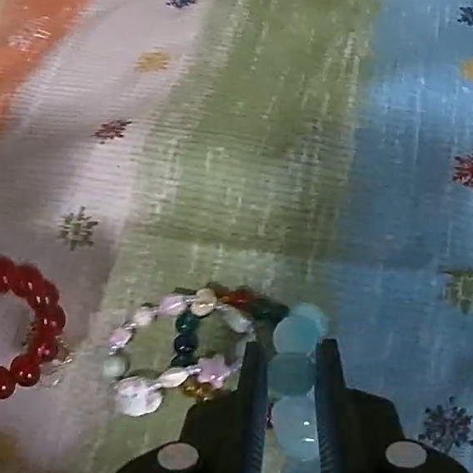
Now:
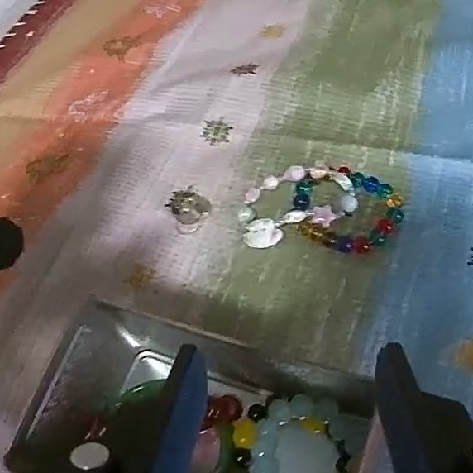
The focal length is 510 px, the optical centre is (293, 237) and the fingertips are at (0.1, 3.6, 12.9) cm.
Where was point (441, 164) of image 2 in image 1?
[383, 278]
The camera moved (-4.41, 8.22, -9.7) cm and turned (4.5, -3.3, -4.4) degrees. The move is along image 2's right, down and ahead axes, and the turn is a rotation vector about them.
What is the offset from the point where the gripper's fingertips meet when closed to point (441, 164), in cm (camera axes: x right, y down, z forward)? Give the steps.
Match in image 1: (383, 278)
Lens distortion: small
Without the rotation = (383, 278) rotated by (-4.5, 3.3, 4.4) degrees = (410, 327)
Shift in y = 327 - 164 = 163 px
Pixels from centre = 327 - 237 = 90 px
Depth = (focal length · move down - pixels from centre · move ahead) / shift = (510 · 8.22 - 90 · (-9.7)) / 163 = (4192.2 - (-873)) / 163 = 5065.2 / 163 = 31.1 cm
Right of the camera ≈ 9.4 cm
Down from the camera ≈ -4.6 cm
Offset = (right, down, depth) - fingertips = (9.4, -4.6, 31.1) - (0.1, 3.6, 12.9) = (9.3, -8.2, 18.2) cm
Between the fingers? no
